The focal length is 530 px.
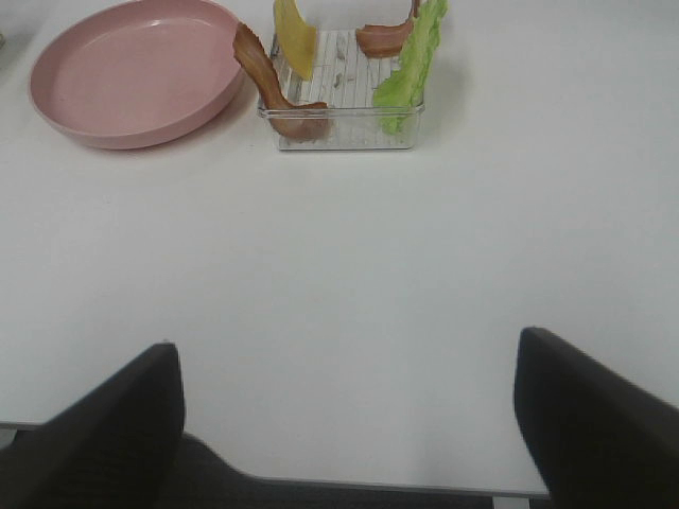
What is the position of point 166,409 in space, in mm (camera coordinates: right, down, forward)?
(-35, 35, 108)

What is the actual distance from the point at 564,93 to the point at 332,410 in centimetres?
33.0

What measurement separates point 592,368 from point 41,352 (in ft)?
1.201

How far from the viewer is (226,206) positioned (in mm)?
420

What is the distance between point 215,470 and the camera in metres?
0.310

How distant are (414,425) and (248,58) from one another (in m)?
0.279

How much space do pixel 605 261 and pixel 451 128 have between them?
0.528ft

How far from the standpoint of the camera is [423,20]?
1.319ft

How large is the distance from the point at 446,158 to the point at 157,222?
234mm

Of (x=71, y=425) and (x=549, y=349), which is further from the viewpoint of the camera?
(x=549, y=349)

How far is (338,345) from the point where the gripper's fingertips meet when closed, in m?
0.229

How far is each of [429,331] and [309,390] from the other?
0.280 feet

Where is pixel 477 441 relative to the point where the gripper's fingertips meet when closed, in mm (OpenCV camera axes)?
(78, 87, 185)

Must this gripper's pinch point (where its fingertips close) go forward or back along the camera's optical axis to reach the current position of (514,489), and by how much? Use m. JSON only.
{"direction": "forward", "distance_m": 0.170}

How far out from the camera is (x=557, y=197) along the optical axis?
396 mm

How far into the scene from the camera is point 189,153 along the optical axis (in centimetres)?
45.8

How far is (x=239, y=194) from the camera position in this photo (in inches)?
16.78

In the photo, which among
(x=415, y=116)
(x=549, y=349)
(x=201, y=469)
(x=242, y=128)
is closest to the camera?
(x=549, y=349)

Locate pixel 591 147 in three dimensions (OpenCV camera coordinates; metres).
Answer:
(0.197, -0.069, 0.421)

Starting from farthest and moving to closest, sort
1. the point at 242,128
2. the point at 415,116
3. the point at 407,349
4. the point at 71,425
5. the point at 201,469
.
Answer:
the point at 242,128
the point at 415,116
the point at 407,349
the point at 201,469
the point at 71,425

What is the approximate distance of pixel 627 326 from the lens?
1.101ft

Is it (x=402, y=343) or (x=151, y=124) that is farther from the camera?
(x=151, y=124)

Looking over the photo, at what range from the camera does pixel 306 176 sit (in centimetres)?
43.1

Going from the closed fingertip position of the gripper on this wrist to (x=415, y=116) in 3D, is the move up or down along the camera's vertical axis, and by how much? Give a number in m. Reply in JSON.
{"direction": "up", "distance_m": 0.122}

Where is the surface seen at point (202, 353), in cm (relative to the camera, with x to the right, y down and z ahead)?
(-9.1, 7.8, 35.1)

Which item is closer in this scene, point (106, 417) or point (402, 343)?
point (106, 417)

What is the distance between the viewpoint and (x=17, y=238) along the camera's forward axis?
419mm
